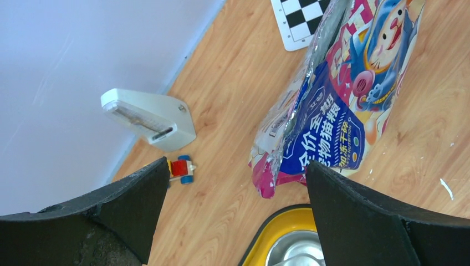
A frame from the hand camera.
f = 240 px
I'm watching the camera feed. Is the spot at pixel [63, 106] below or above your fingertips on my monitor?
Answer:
above
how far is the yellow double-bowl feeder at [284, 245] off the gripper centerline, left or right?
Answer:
right 7.8 cm
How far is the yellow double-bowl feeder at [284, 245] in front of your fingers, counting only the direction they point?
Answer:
2.9 cm
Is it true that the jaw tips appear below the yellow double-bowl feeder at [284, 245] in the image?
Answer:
no
